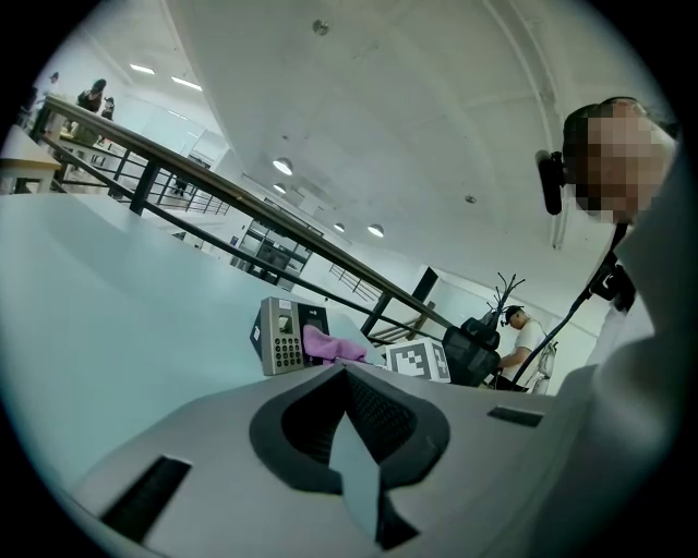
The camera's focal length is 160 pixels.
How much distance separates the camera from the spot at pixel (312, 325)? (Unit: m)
0.330 m
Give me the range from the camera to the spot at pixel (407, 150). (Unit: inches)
96.7 in
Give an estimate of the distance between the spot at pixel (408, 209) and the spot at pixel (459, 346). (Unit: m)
3.350 m
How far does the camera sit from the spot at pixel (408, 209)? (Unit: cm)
370.0 cm
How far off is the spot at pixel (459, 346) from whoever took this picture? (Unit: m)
1.299 m
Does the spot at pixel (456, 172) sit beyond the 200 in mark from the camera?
no
